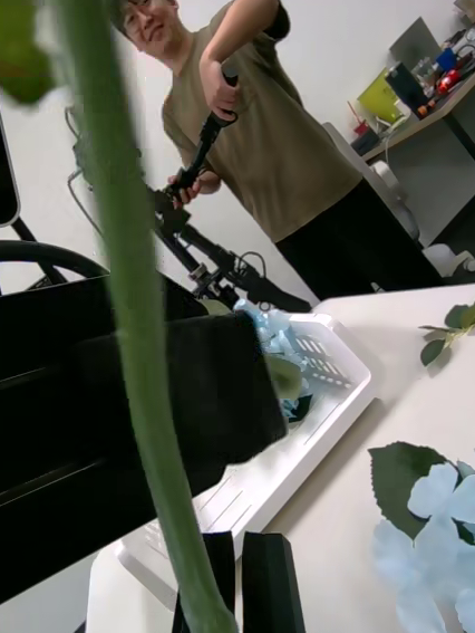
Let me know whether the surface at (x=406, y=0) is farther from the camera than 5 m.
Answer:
no
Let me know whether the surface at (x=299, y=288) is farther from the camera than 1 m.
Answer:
yes
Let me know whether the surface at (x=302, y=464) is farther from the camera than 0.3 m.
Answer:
yes
